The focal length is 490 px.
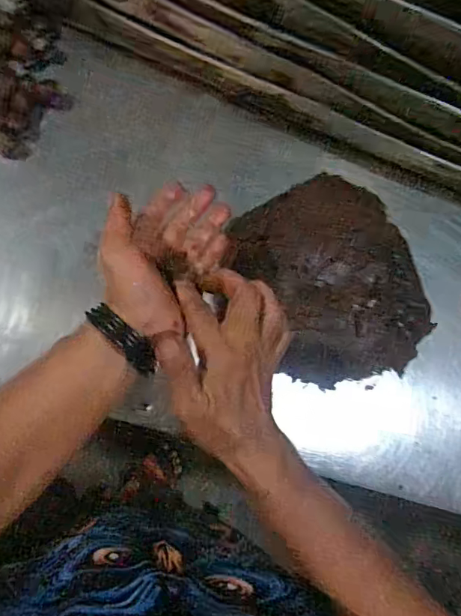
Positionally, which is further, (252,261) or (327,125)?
(327,125)

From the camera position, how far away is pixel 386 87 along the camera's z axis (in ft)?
1.965

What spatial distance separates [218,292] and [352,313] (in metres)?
0.217

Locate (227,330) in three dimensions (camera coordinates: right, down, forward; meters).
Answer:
(-0.002, 0.016, 0.352)

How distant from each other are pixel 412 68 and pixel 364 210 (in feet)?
0.646

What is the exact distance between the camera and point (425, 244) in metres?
0.634

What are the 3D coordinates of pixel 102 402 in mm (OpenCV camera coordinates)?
(-88, 65, 332)

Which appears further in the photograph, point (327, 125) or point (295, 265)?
point (327, 125)

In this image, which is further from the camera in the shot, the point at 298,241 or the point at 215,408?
the point at 298,241

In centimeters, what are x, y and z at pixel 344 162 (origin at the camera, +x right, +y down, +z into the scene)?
(14.9, -19.0, 65.5)

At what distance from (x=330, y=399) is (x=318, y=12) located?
0.444m

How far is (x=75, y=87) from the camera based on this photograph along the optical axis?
550mm

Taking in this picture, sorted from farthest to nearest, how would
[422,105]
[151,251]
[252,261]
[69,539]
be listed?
[422,105] > [252,261] > [151,251] > [69,539]

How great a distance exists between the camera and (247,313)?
0.361 m

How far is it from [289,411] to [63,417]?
0.890ft

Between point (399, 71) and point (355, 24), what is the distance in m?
0.074

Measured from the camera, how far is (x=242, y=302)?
0.367 m

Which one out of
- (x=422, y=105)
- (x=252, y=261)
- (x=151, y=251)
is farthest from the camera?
(x=422, y=105)

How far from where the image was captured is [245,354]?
0.349m

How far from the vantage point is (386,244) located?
1.726ft

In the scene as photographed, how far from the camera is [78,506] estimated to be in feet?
1.038

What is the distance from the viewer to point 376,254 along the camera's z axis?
52.4 cm

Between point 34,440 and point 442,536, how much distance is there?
286mm
